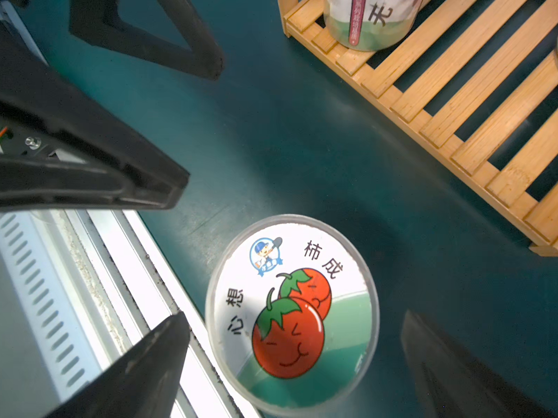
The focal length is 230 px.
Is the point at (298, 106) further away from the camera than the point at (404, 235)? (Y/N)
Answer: Y.
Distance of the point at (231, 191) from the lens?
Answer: About 22.4 cm.
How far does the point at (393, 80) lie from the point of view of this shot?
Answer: About 19.4 cm.
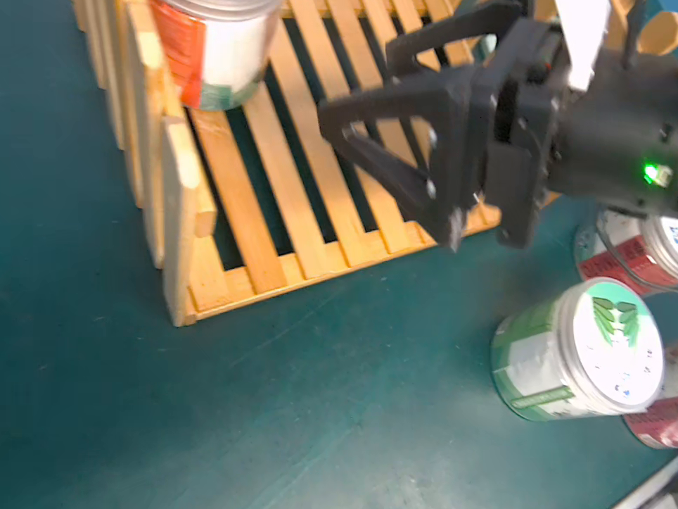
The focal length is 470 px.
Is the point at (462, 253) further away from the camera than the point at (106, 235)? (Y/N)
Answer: Y.
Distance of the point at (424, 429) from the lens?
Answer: About 30.9 cm.
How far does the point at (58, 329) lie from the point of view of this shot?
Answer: About 26.8 cm.
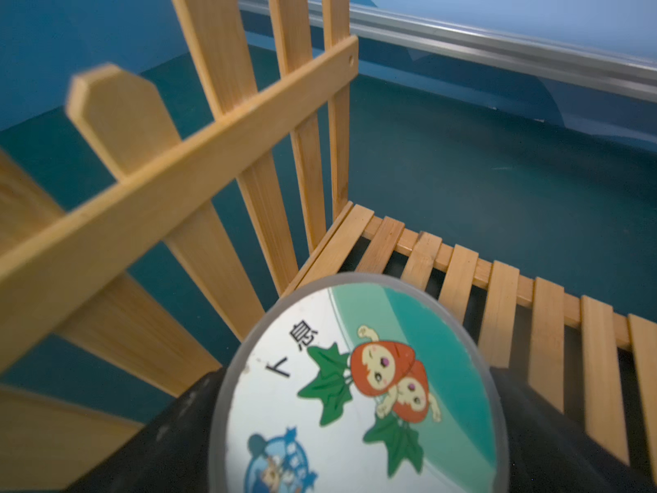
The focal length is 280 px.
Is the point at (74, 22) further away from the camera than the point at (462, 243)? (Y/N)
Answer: Y.
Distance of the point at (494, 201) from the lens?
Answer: About 27.5 cm.
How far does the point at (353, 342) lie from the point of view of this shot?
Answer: About 8.3 cm.
